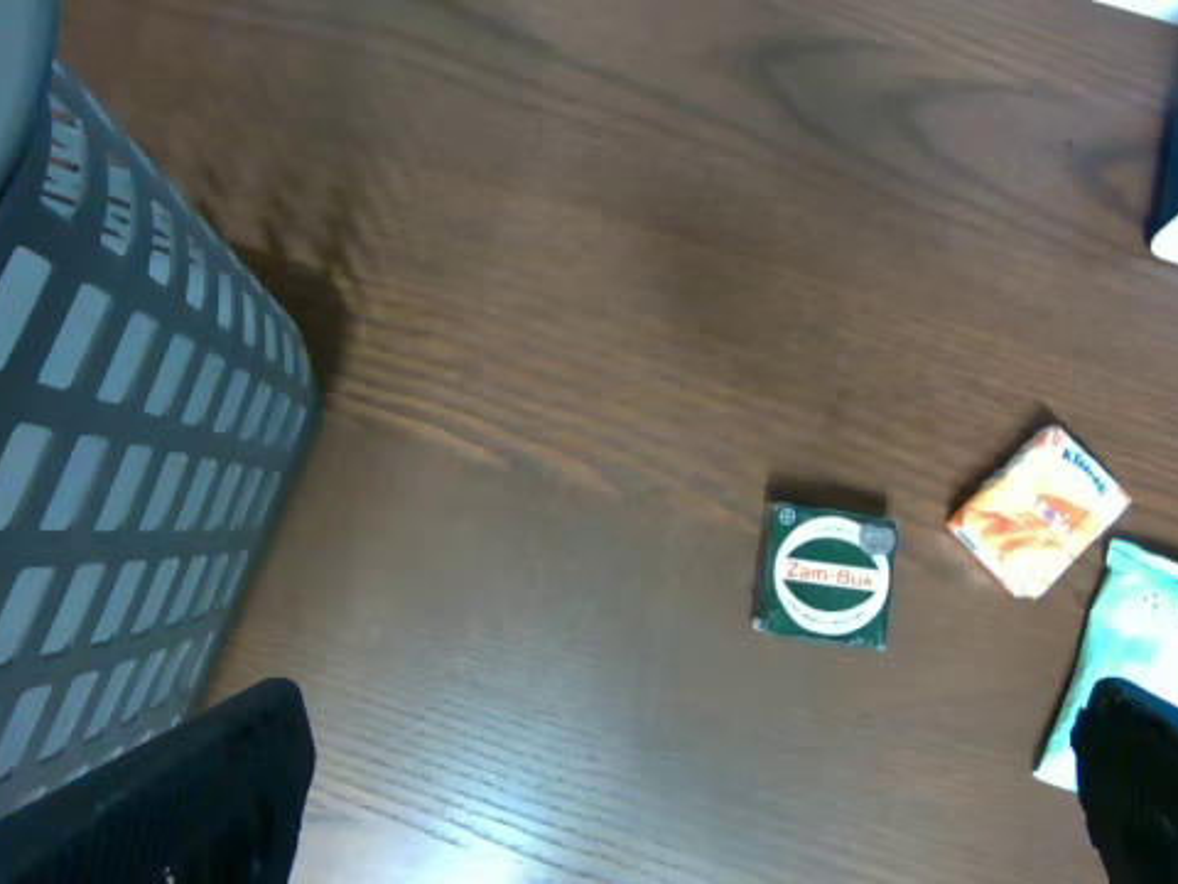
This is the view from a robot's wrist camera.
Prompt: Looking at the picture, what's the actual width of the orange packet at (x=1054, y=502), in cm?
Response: 7.6 centimeters, roughly.

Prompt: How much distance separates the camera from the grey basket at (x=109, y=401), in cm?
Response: 21.2 centimeters, roughly.

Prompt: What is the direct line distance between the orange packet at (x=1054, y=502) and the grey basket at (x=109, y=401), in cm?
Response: roughly 38.5 centimeters

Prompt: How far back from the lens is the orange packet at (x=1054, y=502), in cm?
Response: The camera is 39.3 centimeters from the orange packet at (x=1054, y=502).

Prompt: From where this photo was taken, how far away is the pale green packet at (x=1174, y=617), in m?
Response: Around 0.391 meters.

